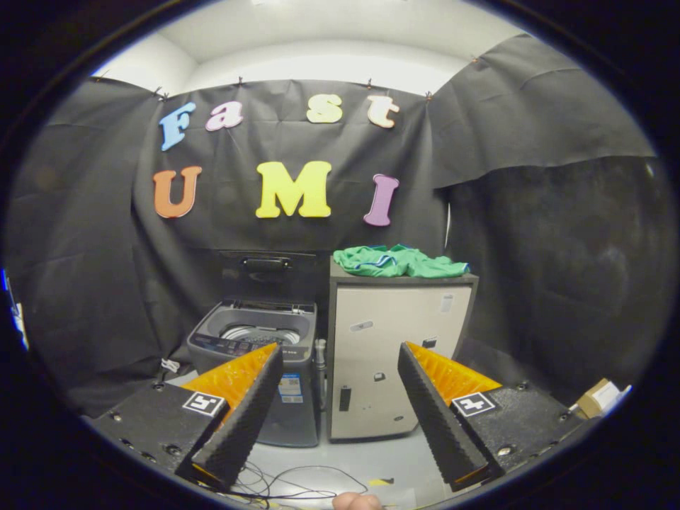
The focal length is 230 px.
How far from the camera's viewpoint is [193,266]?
108.0 centimetres

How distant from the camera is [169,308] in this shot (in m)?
1.080

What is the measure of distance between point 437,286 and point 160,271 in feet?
4.518

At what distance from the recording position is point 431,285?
1.711ft

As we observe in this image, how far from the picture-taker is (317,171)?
1.057 meters

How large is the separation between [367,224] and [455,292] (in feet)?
2.279

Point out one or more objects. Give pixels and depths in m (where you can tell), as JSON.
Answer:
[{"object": "crumpled green cloth garment", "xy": [401, 261], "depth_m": 0.564}, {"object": "beige metal cabinet", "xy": [391, 355], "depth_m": 0.577}, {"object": "grey top-loading washing machine", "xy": [253, 339]}]

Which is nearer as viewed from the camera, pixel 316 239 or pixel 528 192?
pixel 528 192

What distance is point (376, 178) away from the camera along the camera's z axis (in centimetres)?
109.6

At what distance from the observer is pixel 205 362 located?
0.547m

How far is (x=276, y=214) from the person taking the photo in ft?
3.516

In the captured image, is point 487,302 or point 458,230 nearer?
point 487,302

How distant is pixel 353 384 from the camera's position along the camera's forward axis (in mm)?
614

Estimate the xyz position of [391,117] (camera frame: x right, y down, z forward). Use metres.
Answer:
(0.270, -0.854, 1.027)

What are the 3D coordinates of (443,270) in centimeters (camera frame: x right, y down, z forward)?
(25.4, 4.3, 52.9)

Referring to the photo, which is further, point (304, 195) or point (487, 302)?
point (304, 195)

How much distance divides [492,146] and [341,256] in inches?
27.24

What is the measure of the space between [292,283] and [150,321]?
1080 mm
